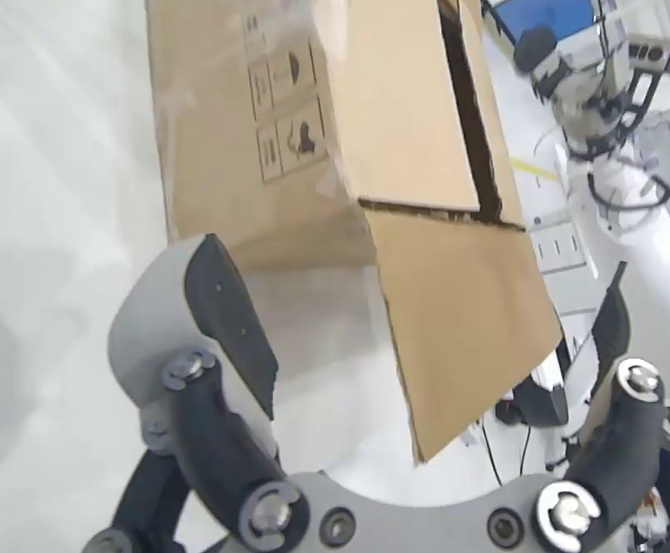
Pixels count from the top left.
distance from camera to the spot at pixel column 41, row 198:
252 mm.
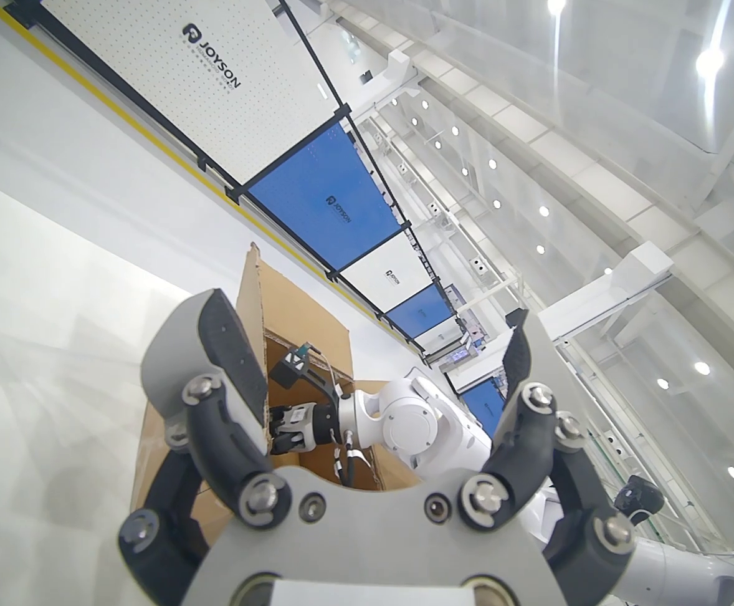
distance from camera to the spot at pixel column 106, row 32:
1459 mm.
